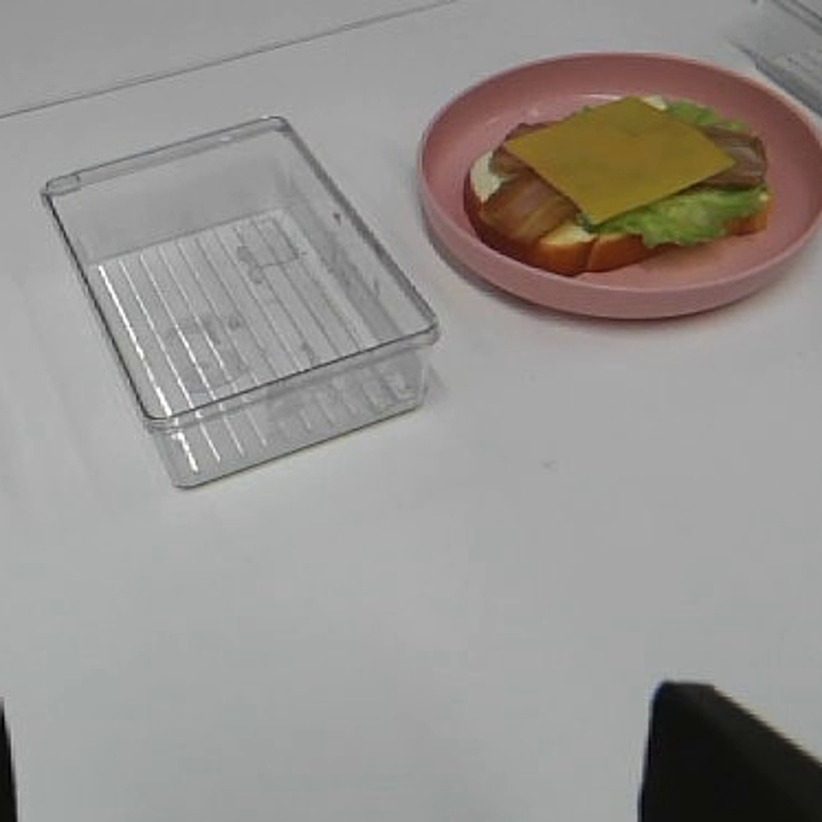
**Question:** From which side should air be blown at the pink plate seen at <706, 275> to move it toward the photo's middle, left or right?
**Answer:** Right

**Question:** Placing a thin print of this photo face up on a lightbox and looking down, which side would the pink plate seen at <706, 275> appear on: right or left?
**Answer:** Right

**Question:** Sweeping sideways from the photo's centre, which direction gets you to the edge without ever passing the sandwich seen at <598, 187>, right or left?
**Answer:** Left

